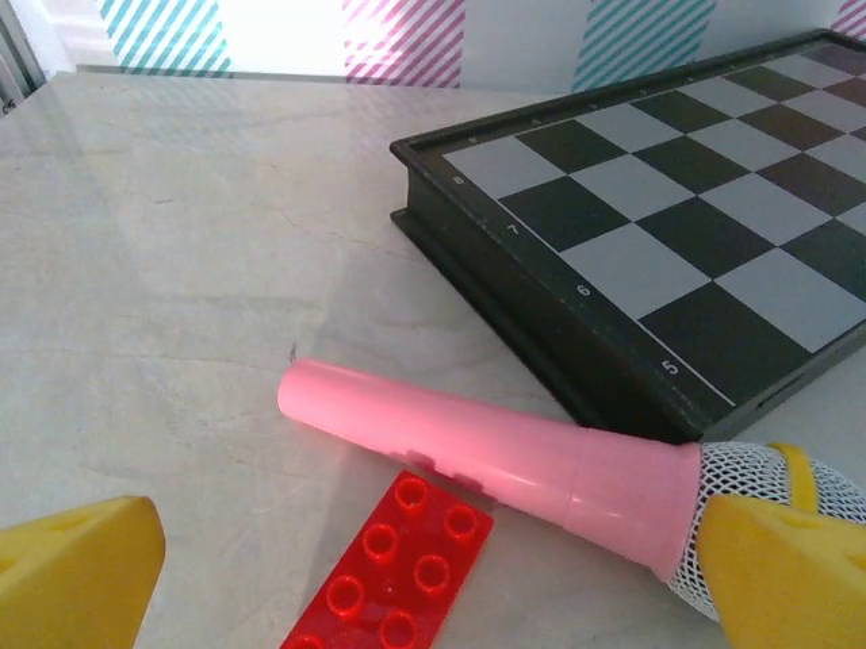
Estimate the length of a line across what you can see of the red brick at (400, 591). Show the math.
Real span ~ 3.1 cm
Endpoints: (343, 554), (444, 620)
Span in pixels = sqrt((444 - 343)**2 + (620 - 554)**2) = 121 px
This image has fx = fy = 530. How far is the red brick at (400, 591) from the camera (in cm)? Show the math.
Depth = focal length * real span / span in pixels = 530 * 3.1 / 121 = 13.6 cm
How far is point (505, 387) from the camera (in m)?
0.207
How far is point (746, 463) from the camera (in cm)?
13.5
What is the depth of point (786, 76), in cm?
32.5
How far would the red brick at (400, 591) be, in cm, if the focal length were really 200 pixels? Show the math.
Depth = focal length * real span / span in pixels = 200 * 3.1 / 121 = 5.1 cm
